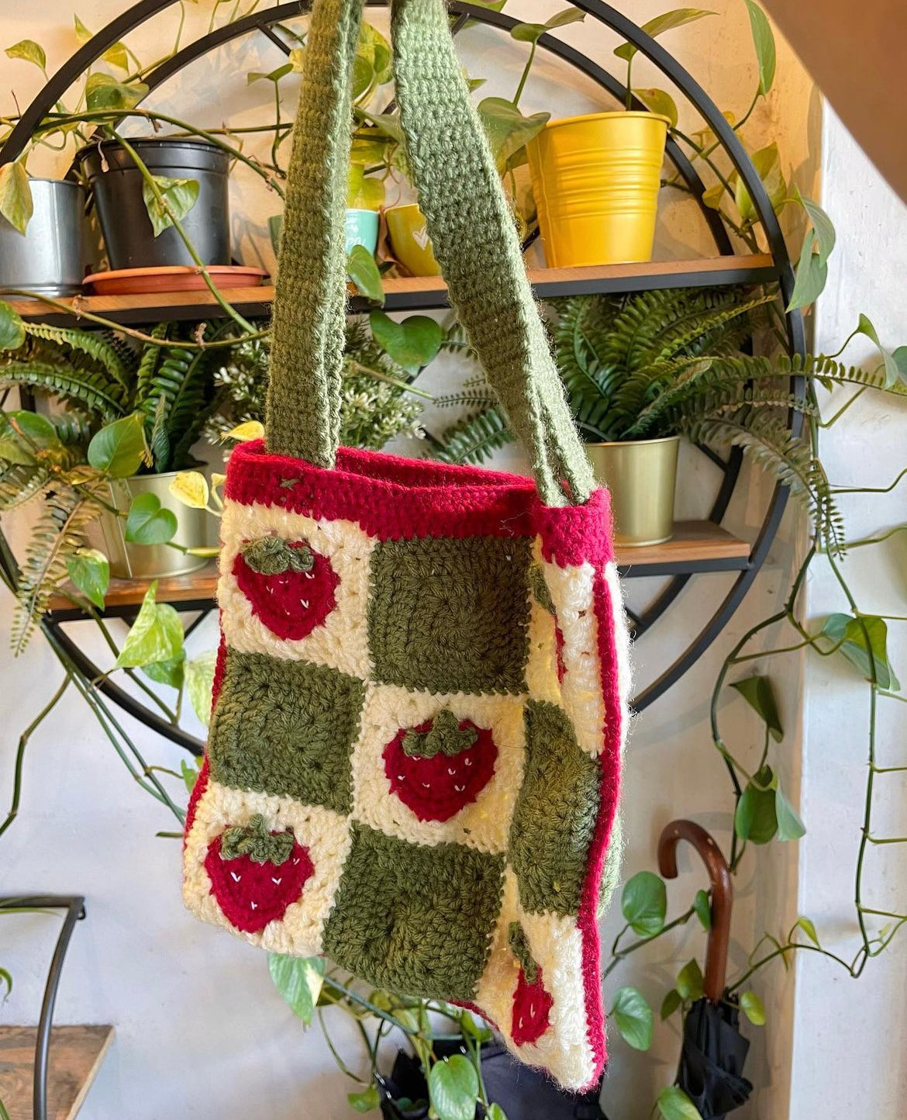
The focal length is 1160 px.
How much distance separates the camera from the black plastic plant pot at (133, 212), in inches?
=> 38.8 in.
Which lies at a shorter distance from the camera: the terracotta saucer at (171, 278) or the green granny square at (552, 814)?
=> The green granny square.
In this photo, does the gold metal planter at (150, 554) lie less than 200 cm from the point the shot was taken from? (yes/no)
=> Yes.
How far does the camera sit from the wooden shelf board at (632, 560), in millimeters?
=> 1027 mm.
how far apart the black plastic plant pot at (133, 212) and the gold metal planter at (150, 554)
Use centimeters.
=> 29.6 cm.
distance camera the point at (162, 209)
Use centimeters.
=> 95.9 cm.
